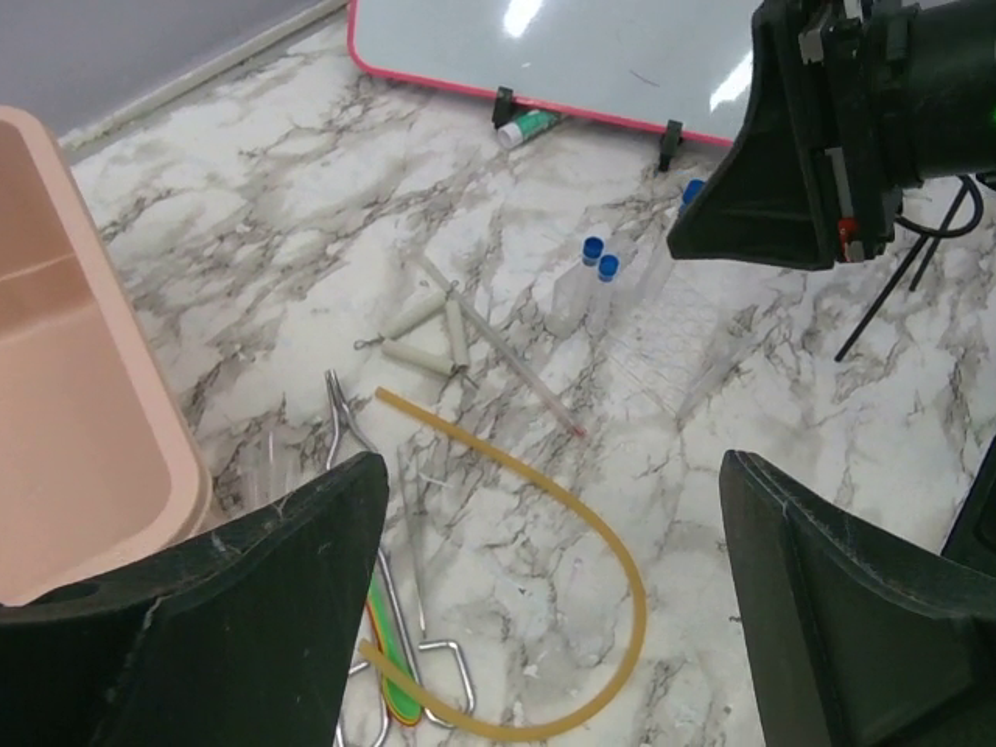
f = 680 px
Q: Quick question: if the gripper goes left, does it move toward the amber rubber tube located at (522, 470)? Return a boolean.
A: true
Q: keeping the gripper still, which horizontal direction in the frame should the blue cap located at (609, 265) go to line up with it?
A: left
Q: Assuming the amber rubber tube located at (522, 470) stays put, should the blue cap located at (609, 265) be carried down or up in the picture to reach it?
A: down
